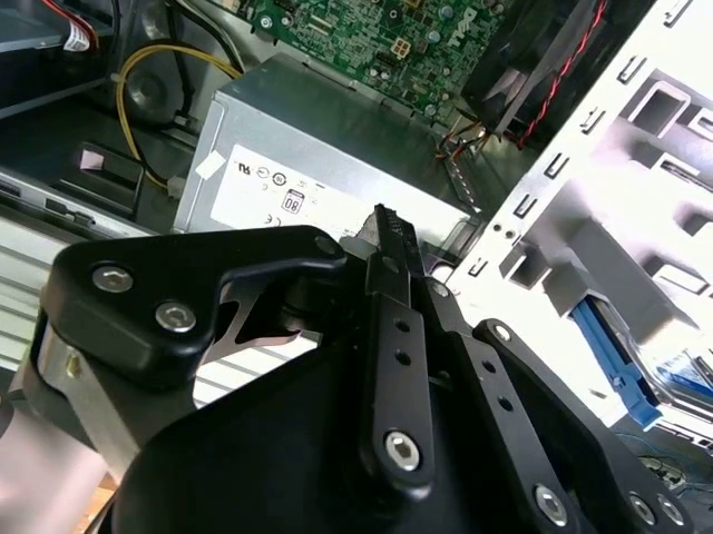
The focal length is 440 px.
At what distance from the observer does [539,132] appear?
196 millimetres

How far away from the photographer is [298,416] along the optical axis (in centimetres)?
7.0

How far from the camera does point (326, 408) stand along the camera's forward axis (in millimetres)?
74

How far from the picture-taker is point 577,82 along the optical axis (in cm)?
18.1

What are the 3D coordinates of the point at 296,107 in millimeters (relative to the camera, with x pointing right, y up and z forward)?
(-30, 81, 227)

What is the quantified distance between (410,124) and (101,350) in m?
0.301

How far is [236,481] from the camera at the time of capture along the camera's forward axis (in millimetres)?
57

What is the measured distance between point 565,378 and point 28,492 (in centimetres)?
52.4

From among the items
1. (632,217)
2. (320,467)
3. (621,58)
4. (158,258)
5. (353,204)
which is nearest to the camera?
(320,467)

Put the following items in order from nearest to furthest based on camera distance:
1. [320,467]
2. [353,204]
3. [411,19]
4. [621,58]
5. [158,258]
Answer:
[320,467] → [158,258] → [621,58] → [353,204] → [411,19]

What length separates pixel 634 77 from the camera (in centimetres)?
16.8

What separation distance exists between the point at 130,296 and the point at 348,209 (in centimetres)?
15.4

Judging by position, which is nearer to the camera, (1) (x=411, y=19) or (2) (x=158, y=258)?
(2) (x=158, y=258)

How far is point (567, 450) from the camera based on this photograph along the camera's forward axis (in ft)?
0.294

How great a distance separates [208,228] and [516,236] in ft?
0.504

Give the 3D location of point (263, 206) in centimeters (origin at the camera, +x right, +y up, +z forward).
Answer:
(-4.6, 2.9, 22.1)

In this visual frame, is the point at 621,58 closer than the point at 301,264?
No

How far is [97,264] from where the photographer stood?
0.076m

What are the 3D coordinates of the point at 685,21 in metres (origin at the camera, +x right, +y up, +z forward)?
(0.120, 0.088, 0.158)

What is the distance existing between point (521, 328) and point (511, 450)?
1.332 ft

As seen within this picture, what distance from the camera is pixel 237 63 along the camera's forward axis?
0.311 metres

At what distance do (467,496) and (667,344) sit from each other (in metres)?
0.269

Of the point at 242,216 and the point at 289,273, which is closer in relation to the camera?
the point at 289,273
